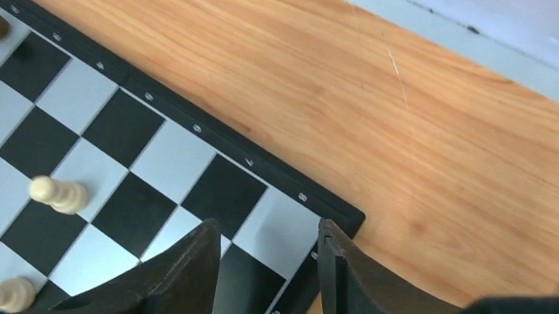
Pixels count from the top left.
Q: Distance between end-effector fingertips and the cream turned-wood pawn near (x=61, y=193)? Spell it out.
A: Ten centimetres
Q: distance gripper fingertips→the black-and-white checked board near (x=63, y=115)? Spell it out.
A: Fourteen centimetres
